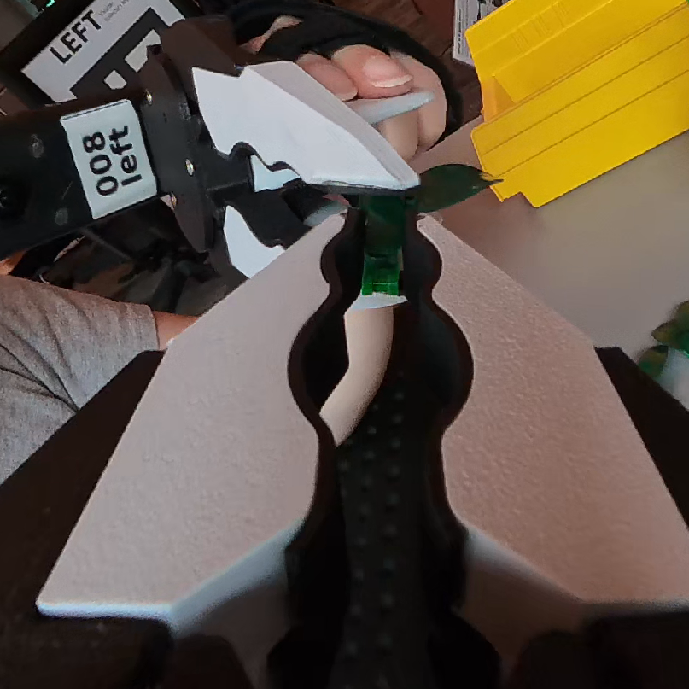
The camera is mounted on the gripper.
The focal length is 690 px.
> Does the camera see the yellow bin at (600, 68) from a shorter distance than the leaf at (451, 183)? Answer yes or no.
No
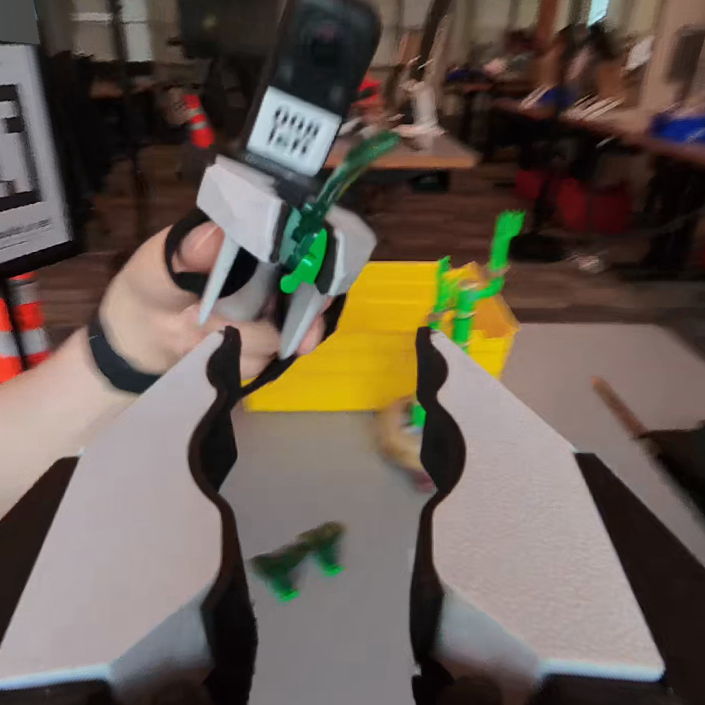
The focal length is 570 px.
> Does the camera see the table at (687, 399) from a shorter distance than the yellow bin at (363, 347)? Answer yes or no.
No
